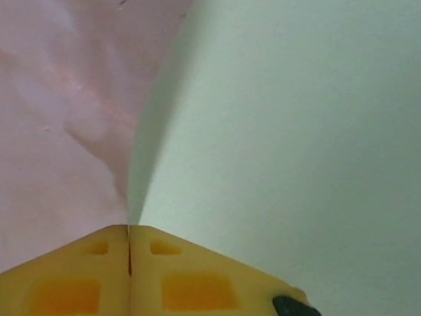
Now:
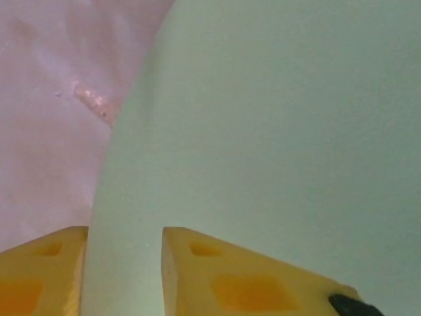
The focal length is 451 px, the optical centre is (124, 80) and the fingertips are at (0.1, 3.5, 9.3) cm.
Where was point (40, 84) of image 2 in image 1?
[25, 118]
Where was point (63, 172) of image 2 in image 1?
[56, 210]
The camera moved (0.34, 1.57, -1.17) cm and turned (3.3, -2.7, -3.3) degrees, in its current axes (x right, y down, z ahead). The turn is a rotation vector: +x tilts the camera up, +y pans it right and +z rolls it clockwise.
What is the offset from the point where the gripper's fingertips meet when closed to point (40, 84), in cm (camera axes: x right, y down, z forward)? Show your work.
Match in image 1: (25, 118)
Lens distortion: small
Without the rotation = (25, 118) rotated by (-3.3, 2.7, 3.3) degrees = (44, 139)
Parallax in y = 139 - 84 = 55 px
Pixels from centre = 139 - 80 = 59 px
Depth = (focal length * move down - pixels from centre * move ahead) / parallax = (451 * 1.57 - 59 * (-1.17)) / 55 = (708.07 - (-69.03)) / 55 = 777.1 / 55 = 14.1 cm
Right of the camera = (x - centre x) * depth / focal length = (40 - 124) * 14.1 / 451 = -2.6 cm
Down from the camera = (y - centre y) * depth / focal length = (84 - 80) * 14.1 / 451 = 0.1 cm
From the fingertips = (right, down, depth) - fingertips = (-2.6, 0.1, 14.1) - (0.1, 3.5, 9.3) = (-2.7, -3.4, 4.8) cm
If I closed now, would that point be between the fingertips? no
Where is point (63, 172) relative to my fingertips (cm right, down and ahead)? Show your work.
Match in image 1: (56, 210)
Lens distortion: small
Without the rotation = (56, 210) rotated by (-3.3, 2.7, 3.3) degrees = (68, 234)
Parallax in y = 234 - 172 = 62 px
Pixels from centre = 234 - 80 = 154 px
Depth = (focal length * move down - pixels from centre * move ahead) / parallax = (451 * 1.57 - 154 * (-1.17)) / 62 = (708.07 - (-180.18)) / 62 = 888.25 / 62 = 14.3 cm
Right of the camera = (x - centre x) * depth / focal length = (63 - 124) * 14.3 / 451 = -1.9 cm
Down from the camera = (y - centre y) * depth / focal length = (172 - 80) * 14.3 / 451 = 2.9 cm
From the fingertips = (right, down, depth) - fingertips = (-1.9, 2.9, 14.3) - (0.1, 3.5, 9.3) = (-2.0, -0.6, 5.0) cm
If I closed now, would that point be between the fingertips? no
